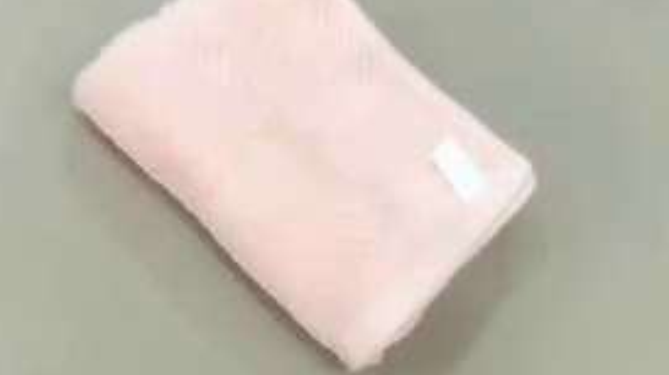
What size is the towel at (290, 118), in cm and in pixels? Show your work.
True size ~ 24.2 cm
Edges: (172, 0), (449, 277)
Size in the image = sqrt((449 - 172)**2 + (277 - 0)**2) = 392 px
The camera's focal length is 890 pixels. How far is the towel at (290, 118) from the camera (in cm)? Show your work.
Distance from the camera = focal length * true size / size in the image = 890 * 24.2 / 392 = 54.9 cm
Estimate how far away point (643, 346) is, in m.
0.617
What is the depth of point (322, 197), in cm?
50.8
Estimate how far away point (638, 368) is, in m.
0.609
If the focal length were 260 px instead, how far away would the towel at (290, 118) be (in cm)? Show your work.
Distance from the camera = focal length * true size / size in the image = 260 * 24.2 / 392 = 16.1 cm
